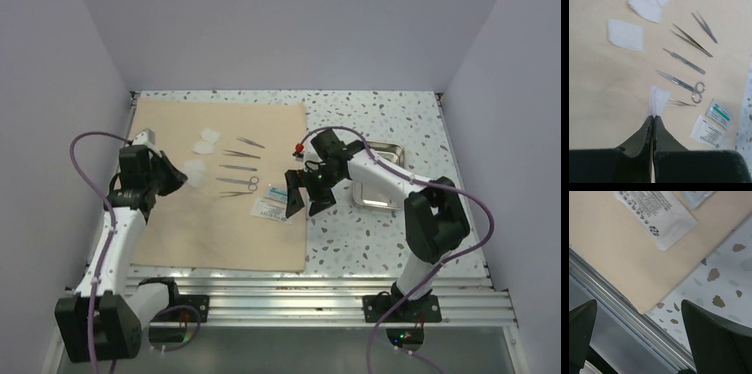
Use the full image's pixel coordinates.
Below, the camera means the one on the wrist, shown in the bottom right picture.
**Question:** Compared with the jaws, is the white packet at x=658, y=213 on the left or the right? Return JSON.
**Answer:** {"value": "right"}

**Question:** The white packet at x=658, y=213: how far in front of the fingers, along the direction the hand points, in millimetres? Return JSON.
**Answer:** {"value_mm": 87}

